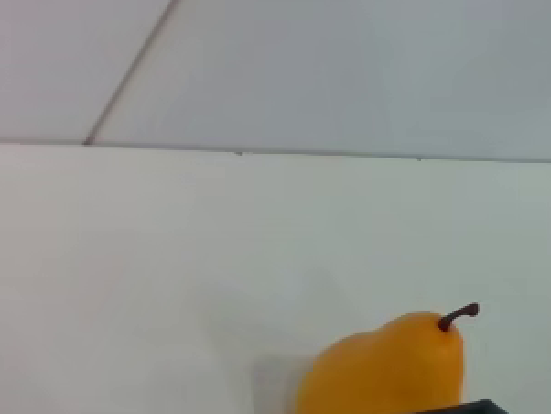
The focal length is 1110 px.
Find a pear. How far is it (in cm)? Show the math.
Location: (378, 376)
Edge pixels: (296, 389), (461, 354)
Apparent span = √((461 - 296)² + (389 - 354)²) = 169 px
Actual span ≈ 7.1 cm
Distance from the camera = focal length · actual span / apparent span = 1110 · 7.1 / 169 = 46.6 cm
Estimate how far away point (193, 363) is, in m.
0.455
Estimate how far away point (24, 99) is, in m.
0.437
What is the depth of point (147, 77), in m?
0.461
